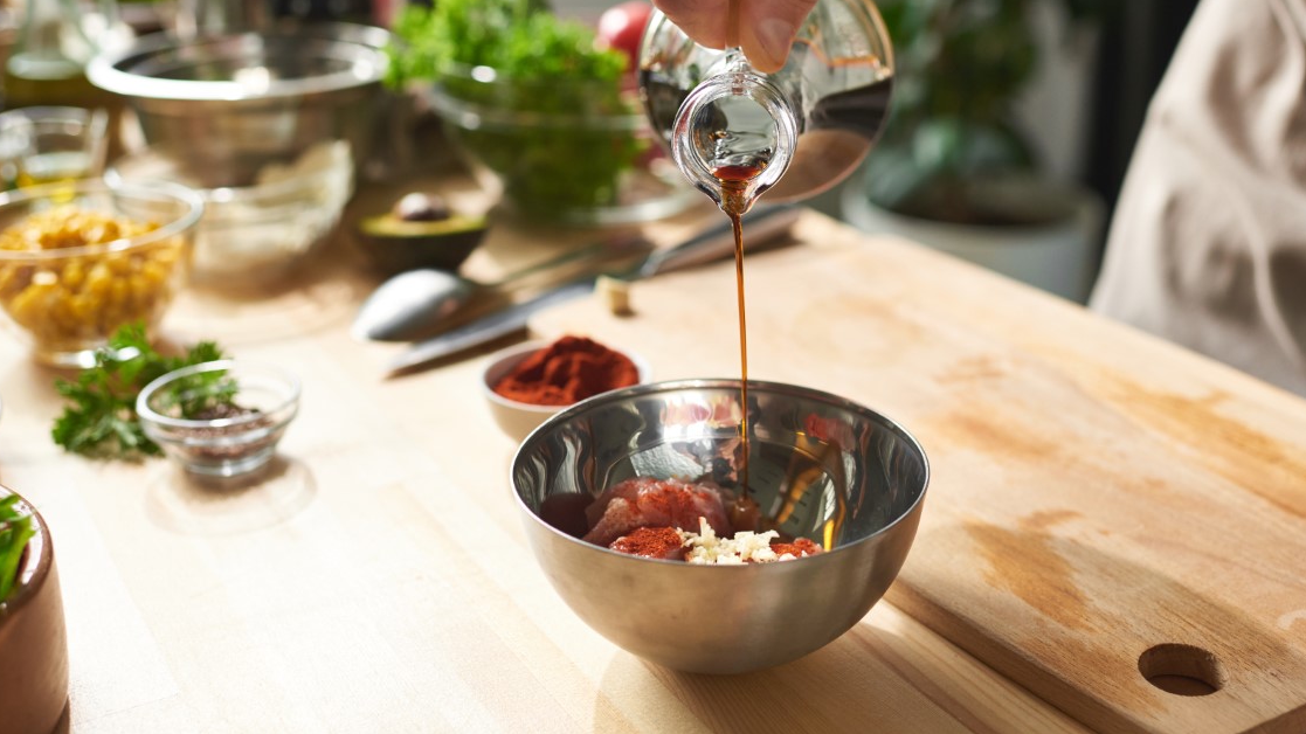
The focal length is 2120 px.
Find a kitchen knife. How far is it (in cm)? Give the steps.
Pixel: (584, 286)
Endpoints: (386, 366), (796, 210)
Size in pixels = sqrt((796 - 386)**2 + (366 - 210)**2) = 439 px
True size ~ 26.1 cm
Depth = focal length * true size / size in pixels = 2120 * 26.1 / 439 = 126.0 cm
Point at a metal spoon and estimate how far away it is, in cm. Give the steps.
Pixel: (461, 295)
Endpoints: (351, 327), (649, 240)
Size in pixels = sqrt((649 - 351)**2 + (327 - 240)**2) = 310 px
True size ~ 17.8 cm
Depth = focal length * true size / size in pixels = 2120 * 17.8 / 310 = 121.7 cm
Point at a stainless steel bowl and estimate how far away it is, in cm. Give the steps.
Pixel: (789, 485)
Endpoints: (525, 516), (917, 519)
Size in pixels = sqrt((917 - 525)**2 + (519 - 516)**2) = 392 px
True size ~ 17.6 cm
Depth = focal length * true size / size in pixels = 2120 * 17.6 / 392 = 95.2 cm
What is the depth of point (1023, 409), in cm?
110.6
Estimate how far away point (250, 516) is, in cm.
102.7
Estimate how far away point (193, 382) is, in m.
1.087
